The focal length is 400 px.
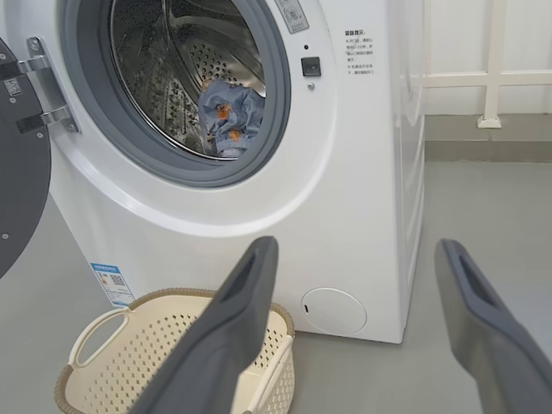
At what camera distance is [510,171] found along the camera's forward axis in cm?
98.0

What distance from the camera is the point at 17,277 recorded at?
40.42 inches

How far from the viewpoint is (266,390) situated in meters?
0.471

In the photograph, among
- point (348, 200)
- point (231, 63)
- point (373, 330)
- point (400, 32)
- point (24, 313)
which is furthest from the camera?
point (24, 313)

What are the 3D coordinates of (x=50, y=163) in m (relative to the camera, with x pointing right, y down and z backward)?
(-0.318, -0.063, -0.615)

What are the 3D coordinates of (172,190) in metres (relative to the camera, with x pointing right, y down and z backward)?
(-0.154, -0.024, -0.634)

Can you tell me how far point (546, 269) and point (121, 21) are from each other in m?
0.853

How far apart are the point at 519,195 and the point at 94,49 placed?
0.921 meters

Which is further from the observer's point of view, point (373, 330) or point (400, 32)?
point (373, 330)

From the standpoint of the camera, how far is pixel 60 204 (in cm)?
71.7

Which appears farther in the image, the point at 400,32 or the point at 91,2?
the point at 91,2

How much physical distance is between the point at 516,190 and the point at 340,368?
0.645 metres

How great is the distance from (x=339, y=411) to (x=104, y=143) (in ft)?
1.705

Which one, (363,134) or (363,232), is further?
(363,232)

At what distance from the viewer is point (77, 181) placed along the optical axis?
670 mm

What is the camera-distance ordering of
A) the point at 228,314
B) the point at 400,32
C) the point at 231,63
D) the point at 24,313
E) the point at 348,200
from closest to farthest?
the point at 228,314 < the point at 400,32 < the point at 348,200 < the point at 231,63 < the point at 24,313

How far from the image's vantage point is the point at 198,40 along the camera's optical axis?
0.803 m

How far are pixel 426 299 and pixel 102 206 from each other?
1.862 ft

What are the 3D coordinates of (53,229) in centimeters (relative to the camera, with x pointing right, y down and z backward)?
(-60.8, 6.2, -120.0)

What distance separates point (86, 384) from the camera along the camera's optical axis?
0.578m

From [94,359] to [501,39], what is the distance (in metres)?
1.133

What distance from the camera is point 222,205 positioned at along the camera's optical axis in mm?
610

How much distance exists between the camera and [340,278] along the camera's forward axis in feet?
1.883
